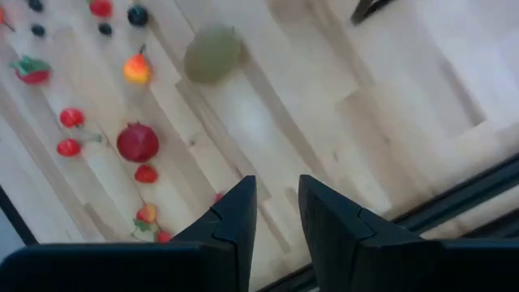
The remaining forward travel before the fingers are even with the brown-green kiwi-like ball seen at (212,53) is 19.3 centimeters.
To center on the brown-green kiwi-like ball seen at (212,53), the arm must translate left.
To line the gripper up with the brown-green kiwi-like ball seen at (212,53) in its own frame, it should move 5.7 centimeters to the left and 4.8 centimeters up.
